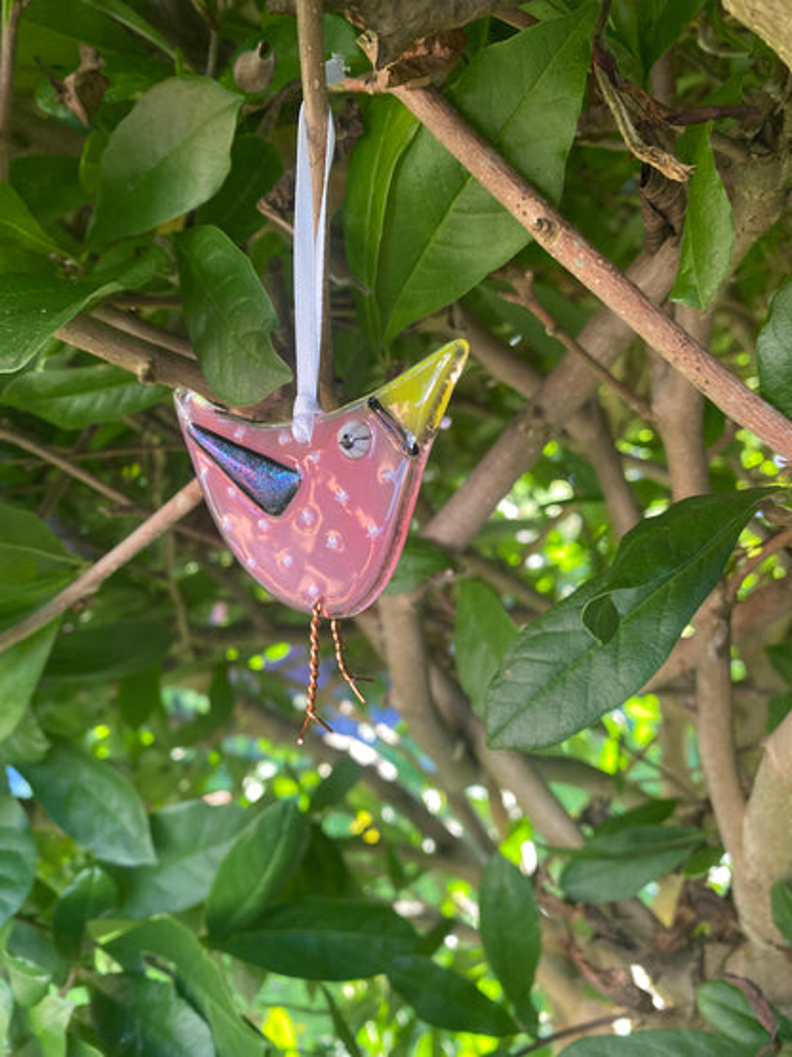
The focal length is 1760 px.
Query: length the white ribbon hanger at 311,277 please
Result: 11.0 cm
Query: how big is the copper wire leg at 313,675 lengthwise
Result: 4.5 cm
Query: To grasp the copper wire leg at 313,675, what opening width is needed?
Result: 0.3 cm
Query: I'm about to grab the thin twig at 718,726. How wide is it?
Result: 1.1 cm
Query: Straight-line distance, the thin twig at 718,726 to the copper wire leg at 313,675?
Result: 18.8 cm
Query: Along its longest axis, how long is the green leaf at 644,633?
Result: 11.8 cm
